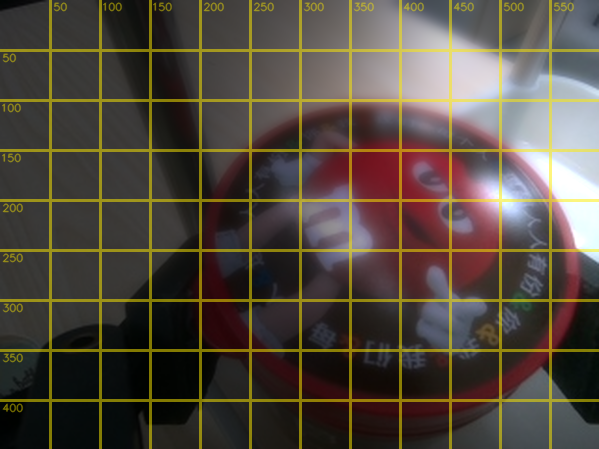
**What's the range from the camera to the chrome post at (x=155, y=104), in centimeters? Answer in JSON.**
{"value_cm": 8.2}

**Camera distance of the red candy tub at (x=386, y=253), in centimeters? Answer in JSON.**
{"value_cm": 7.0}

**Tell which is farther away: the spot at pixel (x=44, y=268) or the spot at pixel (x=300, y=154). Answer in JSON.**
{"value": "spot at pixel (x=44, y=268)"}

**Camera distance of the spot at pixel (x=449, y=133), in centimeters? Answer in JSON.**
{"value_cm": 8.8}

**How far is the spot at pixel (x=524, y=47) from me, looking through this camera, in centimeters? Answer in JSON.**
{"value_cm": 17.8}

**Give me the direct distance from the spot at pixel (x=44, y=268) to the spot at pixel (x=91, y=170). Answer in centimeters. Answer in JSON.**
{"value_cm": 6.9}

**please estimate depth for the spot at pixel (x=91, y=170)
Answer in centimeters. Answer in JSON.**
{"value_cm": 25.5}

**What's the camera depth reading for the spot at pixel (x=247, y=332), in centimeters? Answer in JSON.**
{"value_cm": 6.4}

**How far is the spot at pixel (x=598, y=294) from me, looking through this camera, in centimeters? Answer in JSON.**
{"value_cm": 6.6}

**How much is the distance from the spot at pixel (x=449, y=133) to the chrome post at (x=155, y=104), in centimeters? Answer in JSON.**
{"value_cm": 6.2}

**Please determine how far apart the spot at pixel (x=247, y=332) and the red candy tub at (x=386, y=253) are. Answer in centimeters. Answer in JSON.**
{"value_cm": 2.7}

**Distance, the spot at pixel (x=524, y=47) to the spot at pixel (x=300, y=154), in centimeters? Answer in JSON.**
{"value_cm": 15.4}

